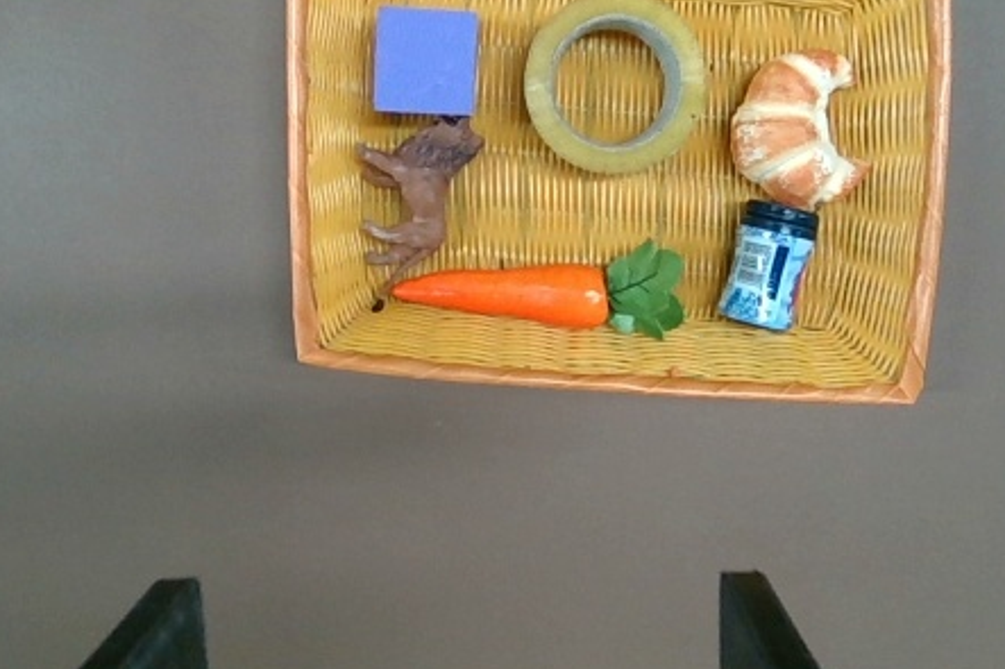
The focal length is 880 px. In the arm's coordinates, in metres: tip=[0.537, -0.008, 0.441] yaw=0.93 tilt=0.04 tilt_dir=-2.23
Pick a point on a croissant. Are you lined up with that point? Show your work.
Croissant: at (781, 146)
Going straight down, the gripper lands at: (524, 286)
Error right in the picture ≈ 0.160 m
Error up in the picture ≈ 0.088 m
Picture right, in the arm's axes = (cos(yaw), sin(yaw)) = (cos(0.93), sin(0.93)) = (0.598, 0.802)
Picture up, in the arm's axes = (-sin(yaw), cos(yaw)) = (-0.802, 0.598)
Move = error right × picture right + error up × picture up = 0.160 × (0.598, 0.802) + 0.088 × (-0.802, 0.598) = (0.025, 0.181) m
Goal = tip + move = (0.537, -0.008) + (0.025, 0.181) = (0.562, 0.173) m
Distance to move = √(0.025² + 0.181²) = 0.183 m
Lined up (within 0.02 m)? 0.183 ≥ 0.02, so no
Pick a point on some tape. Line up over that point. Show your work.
Tape: at (631, 14)
Going straight down, the gripper lands at: (524, 286)
Error right in the picture ≈ 0.069 m
Error up in the picture ≈ 0.169 m
Picture right, in the arm's axes = (cos(yaw), sin(yaw)) = (cos(0.93), sin(0.93)) = (0.598, 0.802)
Picture up, in the arm's axes = (-sin(yaw), cos(yaw)) = (-0.802, 0.598)
Move = error right × picture right + error up × picture up = 0.069 × (0.598, 0.802) + 0.169 × (-0.802, 0.598) = (-0.094, 0.156) m
Goal = tip + move = (0.537, -0.008) + (-0.094, 0.156) = (0.443, 0.148) m
Distance to move = √((-0.094)² + 0.156²) = 0.182 m
Already lined up (within 0.02 m)? 0.182 ≥ 0.02, so no
